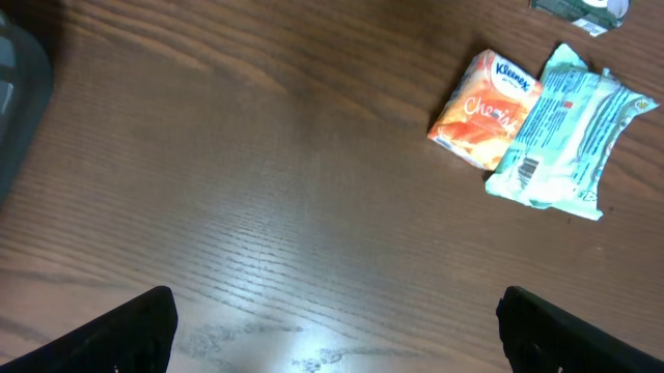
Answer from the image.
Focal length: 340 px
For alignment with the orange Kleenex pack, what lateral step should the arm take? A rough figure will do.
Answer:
Right: 5 inches.
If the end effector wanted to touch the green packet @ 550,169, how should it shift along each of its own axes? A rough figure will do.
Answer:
Right: 6 inches; down: 1 inch; forward: 6 inches.
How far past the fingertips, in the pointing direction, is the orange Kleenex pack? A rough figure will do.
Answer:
About 7 inches.
